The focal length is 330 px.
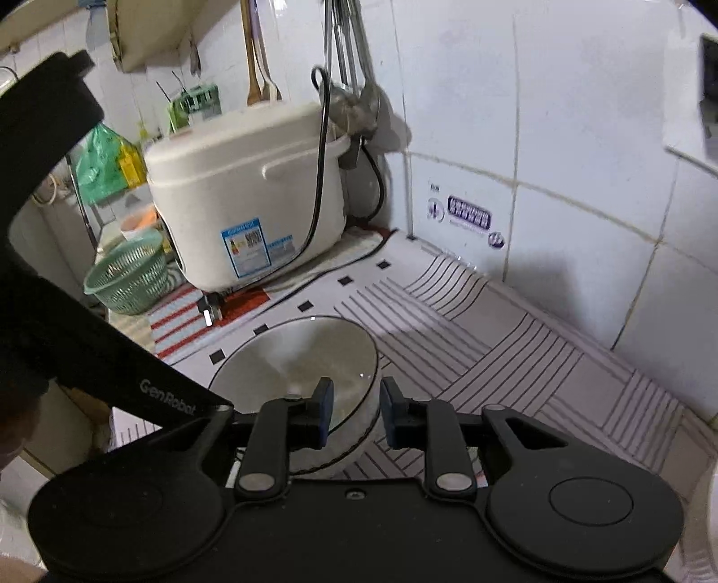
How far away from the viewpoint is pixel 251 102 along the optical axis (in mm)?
553

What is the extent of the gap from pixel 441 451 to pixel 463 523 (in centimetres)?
2.2

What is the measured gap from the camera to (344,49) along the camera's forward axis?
0.330 metres

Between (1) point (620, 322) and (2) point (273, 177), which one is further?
(2) point (273, 177)

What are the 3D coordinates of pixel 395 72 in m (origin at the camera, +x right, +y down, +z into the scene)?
(0.049, -0.275, 0.313)

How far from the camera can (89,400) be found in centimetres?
100.9

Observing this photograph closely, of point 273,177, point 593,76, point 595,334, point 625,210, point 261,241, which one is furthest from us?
point 261,241

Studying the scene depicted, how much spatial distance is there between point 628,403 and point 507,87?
298mm

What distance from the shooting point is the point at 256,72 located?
1.701 feet

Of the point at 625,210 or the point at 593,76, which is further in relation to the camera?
the point at 625,210

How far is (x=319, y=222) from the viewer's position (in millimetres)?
392

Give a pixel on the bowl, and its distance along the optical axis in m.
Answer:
(297, 359), 0.192 m

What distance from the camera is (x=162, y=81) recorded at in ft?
3.311

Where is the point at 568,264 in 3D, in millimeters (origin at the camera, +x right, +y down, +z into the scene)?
(206, -43, 270)

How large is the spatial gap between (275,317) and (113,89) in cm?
156.8

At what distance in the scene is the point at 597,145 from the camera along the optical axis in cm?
18.7

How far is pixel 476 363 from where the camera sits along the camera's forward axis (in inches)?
10.90

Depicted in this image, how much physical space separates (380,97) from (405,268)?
222mm
